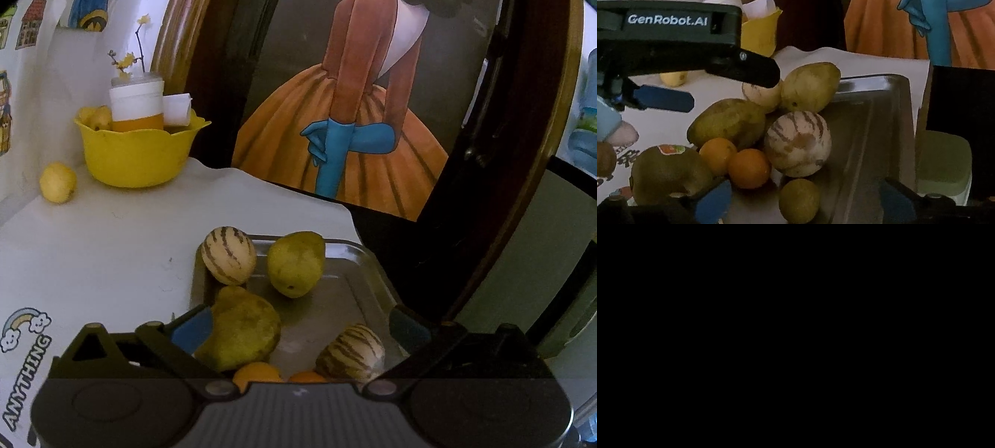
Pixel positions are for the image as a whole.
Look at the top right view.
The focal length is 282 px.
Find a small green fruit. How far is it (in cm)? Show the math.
Pixel: (798, 200)
Edges: (778, 202), (820, 202)
Size in the image = 820 - 778 = 42 px
True size ~ 2.6 cm
Distance = focal length * true size / size in the image = 282 * 2.6 / 42 = 17.5 cm
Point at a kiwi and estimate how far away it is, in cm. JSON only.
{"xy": [668, 174], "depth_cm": 17.3}
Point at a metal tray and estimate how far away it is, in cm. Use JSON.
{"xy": [862, 140], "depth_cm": 25.2}
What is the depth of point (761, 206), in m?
0.20
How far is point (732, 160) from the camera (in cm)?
21.5
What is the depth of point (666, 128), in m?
0.34
